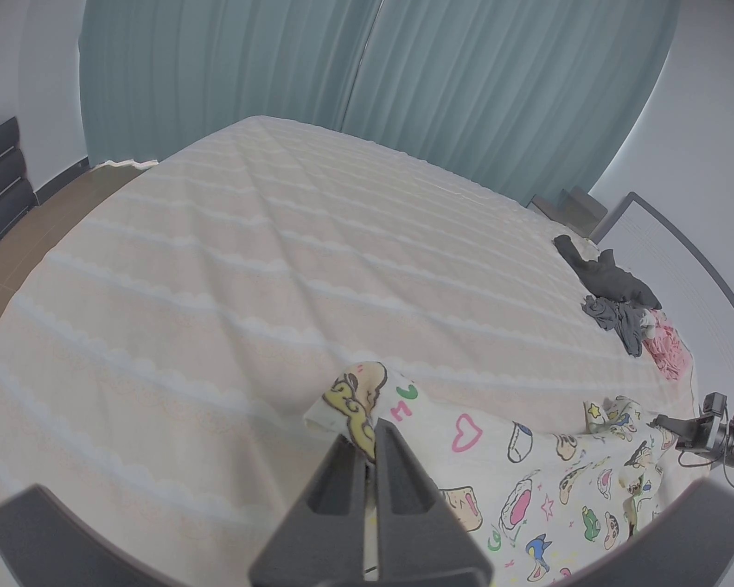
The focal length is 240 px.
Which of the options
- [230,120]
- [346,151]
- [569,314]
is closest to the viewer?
[569,314]

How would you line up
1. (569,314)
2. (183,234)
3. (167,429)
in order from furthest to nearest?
(569,314) → (183,234) → (167,429)

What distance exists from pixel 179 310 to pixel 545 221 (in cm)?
133.8

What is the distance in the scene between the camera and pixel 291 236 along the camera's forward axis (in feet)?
1.009

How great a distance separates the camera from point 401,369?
225mm

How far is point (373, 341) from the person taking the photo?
0.776ft

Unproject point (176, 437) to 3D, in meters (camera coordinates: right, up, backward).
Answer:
(-0.135, -0.101, -0.126)

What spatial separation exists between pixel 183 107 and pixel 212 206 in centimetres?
124.7

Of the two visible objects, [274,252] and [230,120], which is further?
[230,120]

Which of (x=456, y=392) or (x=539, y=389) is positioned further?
(x=539, y=389)

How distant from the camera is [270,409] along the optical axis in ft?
0.531

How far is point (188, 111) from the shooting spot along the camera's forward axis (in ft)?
2.893

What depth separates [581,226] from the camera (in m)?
1.240

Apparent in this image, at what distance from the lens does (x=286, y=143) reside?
0.569 m

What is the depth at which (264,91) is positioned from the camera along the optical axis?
0.877m

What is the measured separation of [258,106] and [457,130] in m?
0.993

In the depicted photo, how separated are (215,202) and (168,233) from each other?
9.2 centimetres

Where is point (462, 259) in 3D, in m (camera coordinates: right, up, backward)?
(0.172, 0.062, -0.415)

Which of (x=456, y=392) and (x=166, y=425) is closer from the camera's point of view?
(x=166, y=425)

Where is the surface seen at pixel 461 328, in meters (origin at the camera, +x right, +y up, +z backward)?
(0.119, -0.044, -0.291)

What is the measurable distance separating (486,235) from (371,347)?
472 mm

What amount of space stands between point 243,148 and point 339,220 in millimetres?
351

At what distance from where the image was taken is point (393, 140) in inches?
42.59
